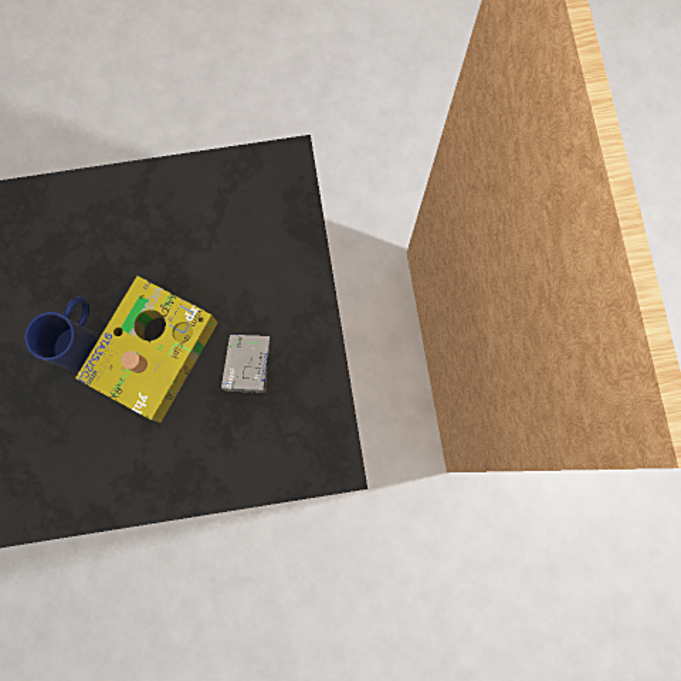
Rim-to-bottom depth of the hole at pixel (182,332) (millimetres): 11
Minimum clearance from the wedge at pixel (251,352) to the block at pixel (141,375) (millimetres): 25
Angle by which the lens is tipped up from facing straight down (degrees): 11
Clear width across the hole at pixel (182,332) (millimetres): 30
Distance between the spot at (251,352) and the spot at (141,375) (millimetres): 161
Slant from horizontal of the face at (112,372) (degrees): 0
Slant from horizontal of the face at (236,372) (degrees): 25
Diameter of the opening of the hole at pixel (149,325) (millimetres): 46
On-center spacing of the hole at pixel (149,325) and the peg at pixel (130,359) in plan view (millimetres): 58
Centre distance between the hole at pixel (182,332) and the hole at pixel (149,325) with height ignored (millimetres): 48
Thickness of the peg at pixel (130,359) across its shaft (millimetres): 25
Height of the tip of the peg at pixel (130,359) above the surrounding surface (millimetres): 43
